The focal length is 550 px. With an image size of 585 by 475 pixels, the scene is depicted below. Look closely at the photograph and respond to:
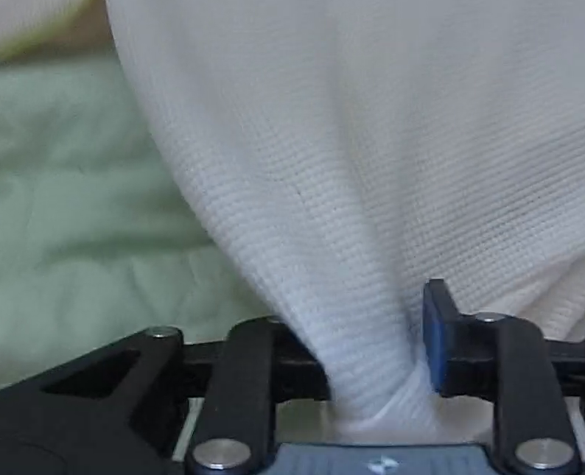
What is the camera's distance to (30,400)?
0.077 m

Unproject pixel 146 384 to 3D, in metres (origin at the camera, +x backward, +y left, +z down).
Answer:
(-0.080, 0.022, 0.022)

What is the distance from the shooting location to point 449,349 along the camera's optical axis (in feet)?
0.316

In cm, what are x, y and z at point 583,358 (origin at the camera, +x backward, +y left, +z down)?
(-8.6, -4.9, 2.2)

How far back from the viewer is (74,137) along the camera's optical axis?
222 mm

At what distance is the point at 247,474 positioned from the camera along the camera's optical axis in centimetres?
6.6

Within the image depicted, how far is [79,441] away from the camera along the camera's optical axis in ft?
0.227

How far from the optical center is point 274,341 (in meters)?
0.099

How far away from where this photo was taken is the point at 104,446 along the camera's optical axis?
0.069 meters

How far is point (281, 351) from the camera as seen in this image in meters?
0.098

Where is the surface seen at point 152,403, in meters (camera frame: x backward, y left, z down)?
(-0.081, 0.022, 0.025)

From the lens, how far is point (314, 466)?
0.067 metres
